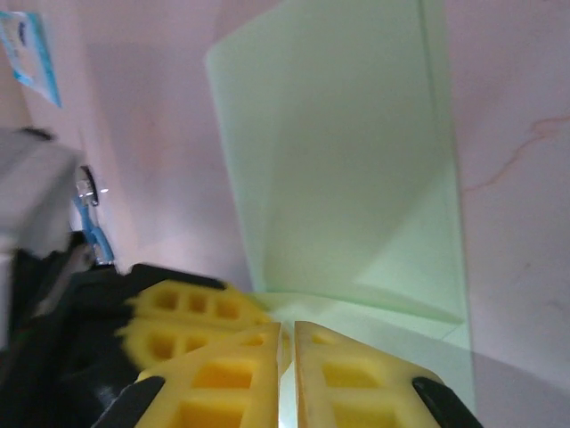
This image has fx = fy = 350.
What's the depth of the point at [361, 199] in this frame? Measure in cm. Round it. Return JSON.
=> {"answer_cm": 11}
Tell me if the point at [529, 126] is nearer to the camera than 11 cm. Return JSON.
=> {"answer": true}
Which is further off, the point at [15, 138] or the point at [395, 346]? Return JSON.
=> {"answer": "point at [395, 346]"}
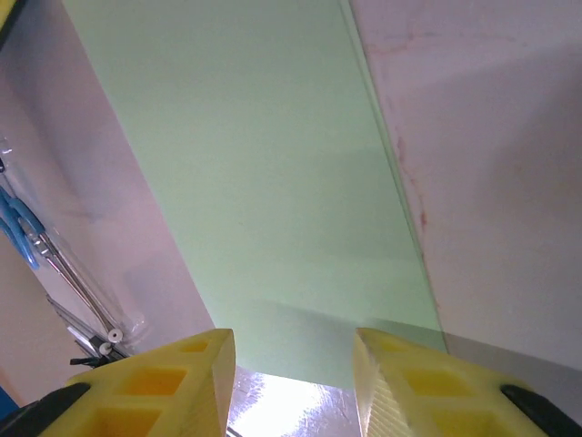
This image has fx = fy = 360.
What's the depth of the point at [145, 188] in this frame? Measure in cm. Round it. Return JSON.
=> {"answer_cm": 15}
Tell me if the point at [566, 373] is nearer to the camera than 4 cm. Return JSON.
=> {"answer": false}
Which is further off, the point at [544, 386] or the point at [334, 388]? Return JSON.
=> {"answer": "point at [334, 388]"}
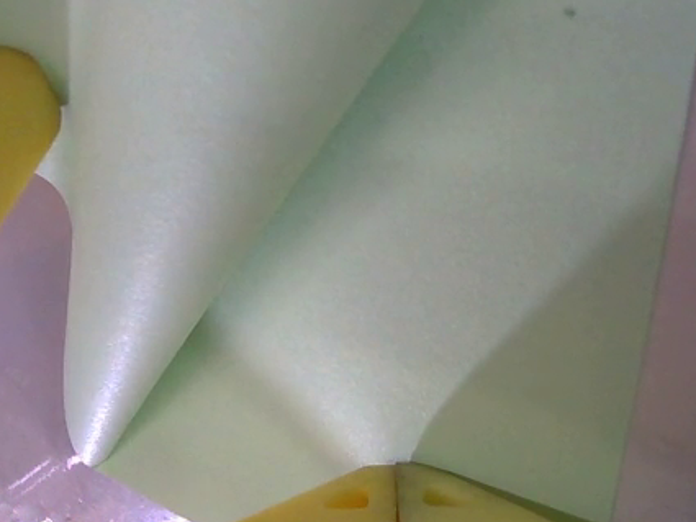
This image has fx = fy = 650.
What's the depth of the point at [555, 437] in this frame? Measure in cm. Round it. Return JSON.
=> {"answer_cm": 7}
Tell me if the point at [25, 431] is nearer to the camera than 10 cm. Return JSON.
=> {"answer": false}
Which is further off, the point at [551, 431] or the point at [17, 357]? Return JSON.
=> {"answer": "point at [17, 357]"}
